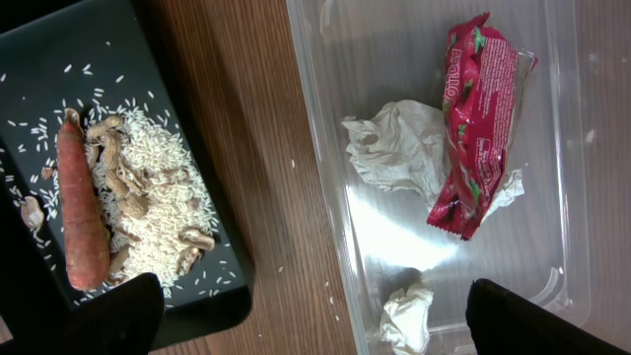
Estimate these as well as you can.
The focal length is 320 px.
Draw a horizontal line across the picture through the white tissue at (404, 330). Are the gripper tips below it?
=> No.
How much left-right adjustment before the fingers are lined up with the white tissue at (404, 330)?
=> 6.7 centimeters to the right, approximately.
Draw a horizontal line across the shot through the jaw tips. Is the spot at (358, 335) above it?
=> No.
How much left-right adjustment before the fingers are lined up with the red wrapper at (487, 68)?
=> 10.4 centimeters to the right, approximately.
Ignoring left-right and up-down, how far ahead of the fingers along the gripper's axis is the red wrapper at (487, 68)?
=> About 13.2 centimeters.
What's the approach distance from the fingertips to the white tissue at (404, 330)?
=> Around 9.4 centimeters to go.
